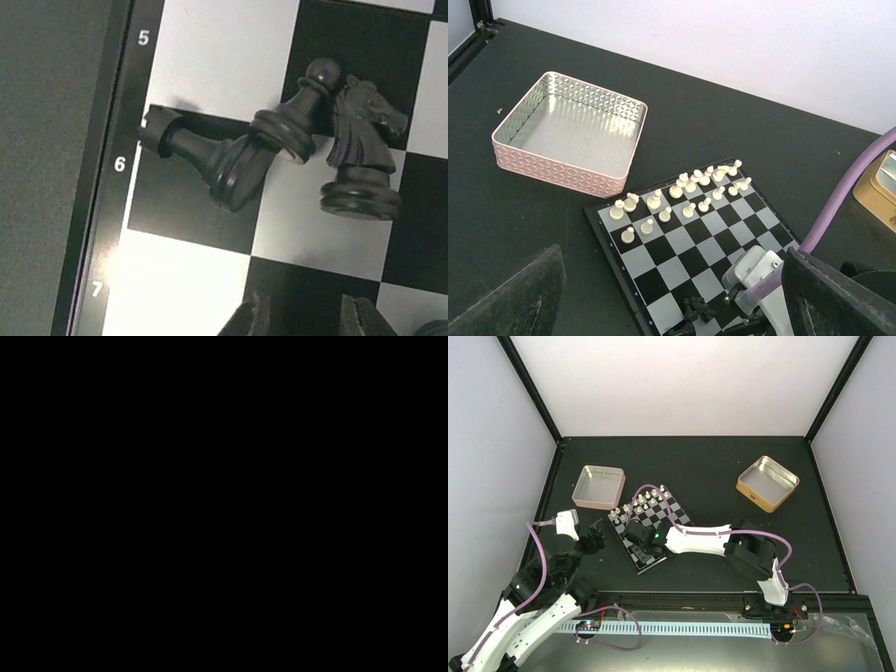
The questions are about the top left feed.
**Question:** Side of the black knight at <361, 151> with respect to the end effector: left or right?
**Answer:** right

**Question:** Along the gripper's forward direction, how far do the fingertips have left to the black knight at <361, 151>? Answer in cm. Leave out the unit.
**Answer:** 1.9

